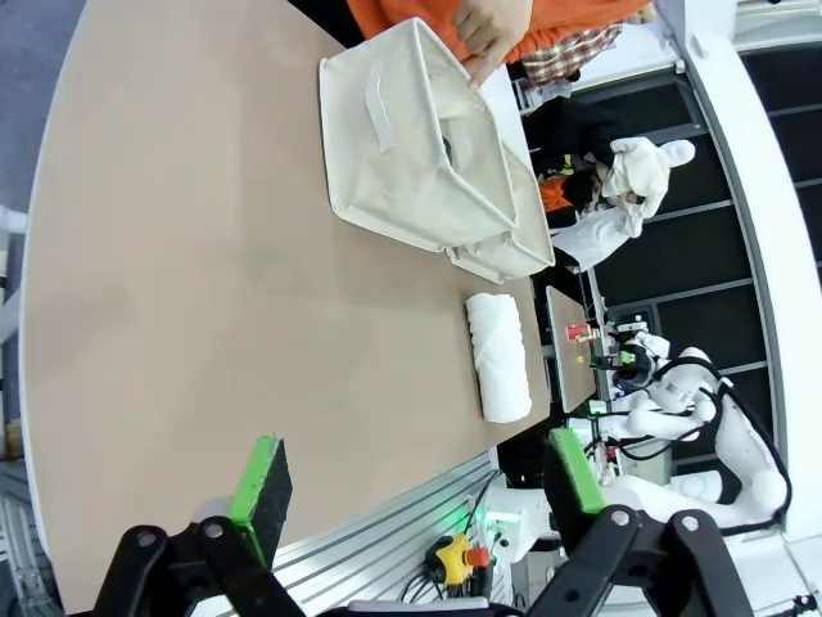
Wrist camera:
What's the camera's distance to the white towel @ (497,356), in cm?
73.4 cm

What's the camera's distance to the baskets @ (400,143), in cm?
45.3 cm

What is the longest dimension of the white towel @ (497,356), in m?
0.209 m

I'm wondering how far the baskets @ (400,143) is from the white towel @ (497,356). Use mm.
399 mm

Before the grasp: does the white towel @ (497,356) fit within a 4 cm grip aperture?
nope

